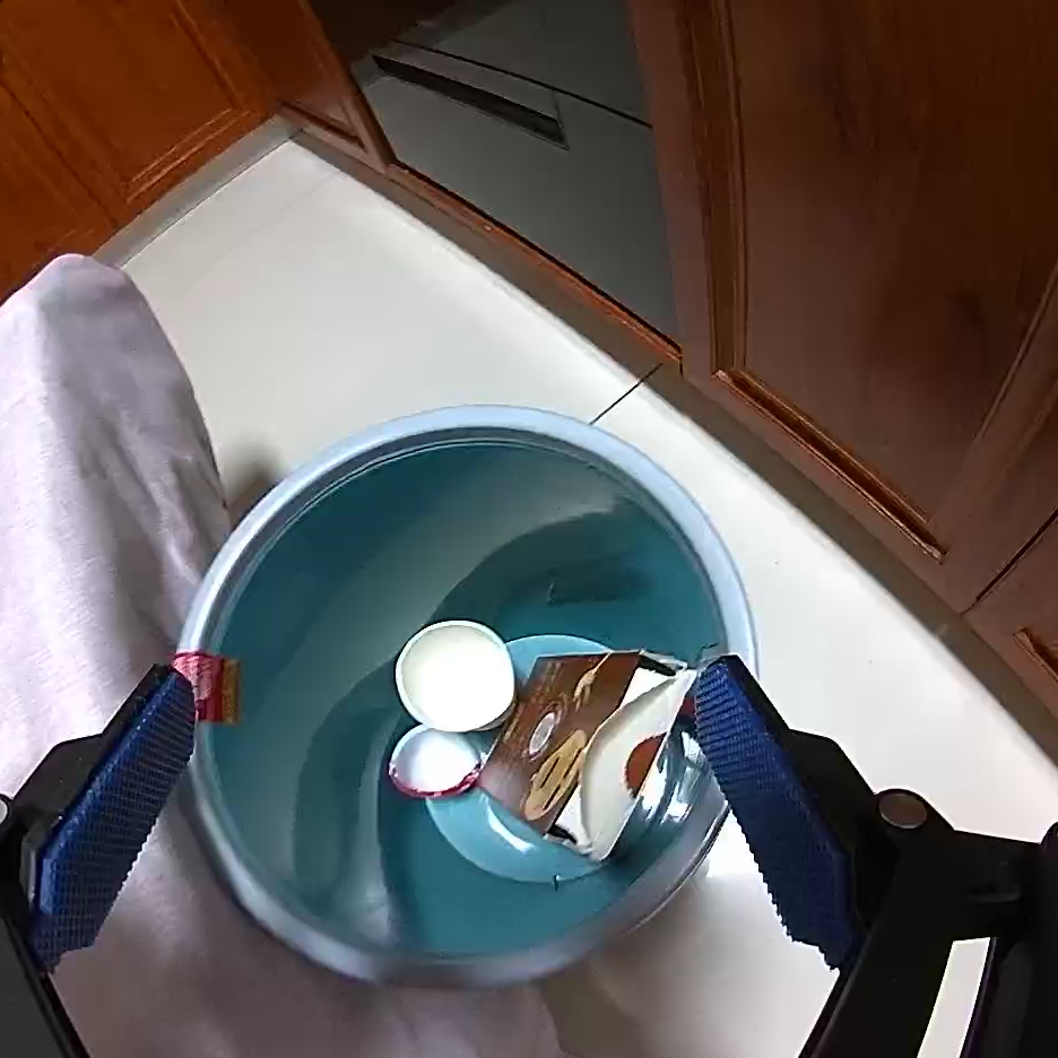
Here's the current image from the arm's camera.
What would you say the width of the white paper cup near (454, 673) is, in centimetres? around 7.4 cm
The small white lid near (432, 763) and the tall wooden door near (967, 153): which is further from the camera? the small white lid
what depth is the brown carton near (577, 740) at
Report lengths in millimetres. around 327 mm
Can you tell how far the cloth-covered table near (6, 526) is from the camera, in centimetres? around 29.1 cm
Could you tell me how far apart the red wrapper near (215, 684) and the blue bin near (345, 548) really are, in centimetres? around 9.7 cm
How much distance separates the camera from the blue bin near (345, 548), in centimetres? around 34.6 cm
